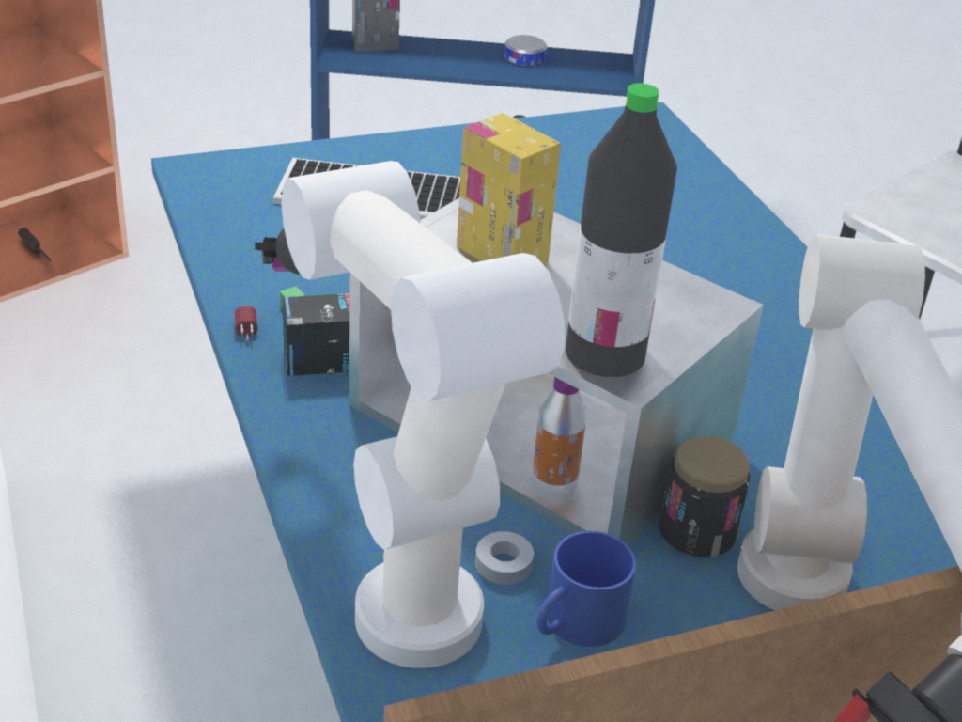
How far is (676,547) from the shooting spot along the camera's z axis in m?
1.559

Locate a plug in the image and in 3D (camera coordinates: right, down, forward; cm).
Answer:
[245, 321], at (-31.3, -5.2, 183.1)

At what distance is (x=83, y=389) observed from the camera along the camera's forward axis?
2.741 metres

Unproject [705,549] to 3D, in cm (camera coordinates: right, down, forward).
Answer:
(25.3, 21.2, 154.7)

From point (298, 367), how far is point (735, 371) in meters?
0.558

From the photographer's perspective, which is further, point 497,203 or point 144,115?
point 144,115

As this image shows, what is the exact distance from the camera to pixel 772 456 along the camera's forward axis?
1714mm

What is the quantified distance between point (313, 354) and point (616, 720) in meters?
0.725

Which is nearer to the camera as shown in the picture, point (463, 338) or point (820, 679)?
point (463, 338)

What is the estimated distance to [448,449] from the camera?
4.006 feet

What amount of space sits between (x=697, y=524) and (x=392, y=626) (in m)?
0.364

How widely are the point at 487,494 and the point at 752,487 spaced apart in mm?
476

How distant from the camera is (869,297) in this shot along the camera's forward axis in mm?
1321

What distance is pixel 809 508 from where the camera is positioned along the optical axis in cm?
144.2

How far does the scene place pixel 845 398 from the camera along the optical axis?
4.533ft

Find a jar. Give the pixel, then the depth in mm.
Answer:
(705, 496), 1502 mm

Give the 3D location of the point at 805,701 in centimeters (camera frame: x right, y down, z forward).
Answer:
(30.8, 32.3, 130.5)

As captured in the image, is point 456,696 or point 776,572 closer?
point 456,696

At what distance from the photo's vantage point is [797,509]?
1.443m
